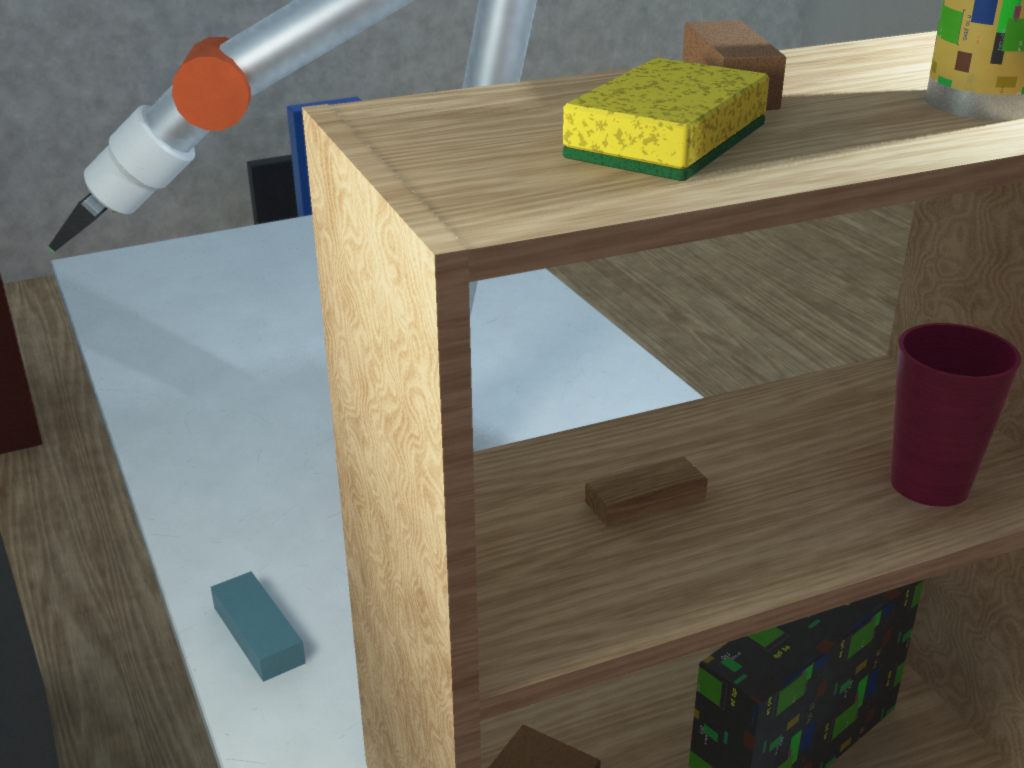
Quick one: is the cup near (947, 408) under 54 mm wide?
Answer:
No
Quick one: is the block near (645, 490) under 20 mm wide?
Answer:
No
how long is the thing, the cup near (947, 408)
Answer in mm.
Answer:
128 mm.
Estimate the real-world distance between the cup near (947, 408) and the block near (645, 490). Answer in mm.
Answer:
My estimate is 209 mm.
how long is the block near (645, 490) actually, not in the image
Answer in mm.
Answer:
Roughly 86 mm at its longest.
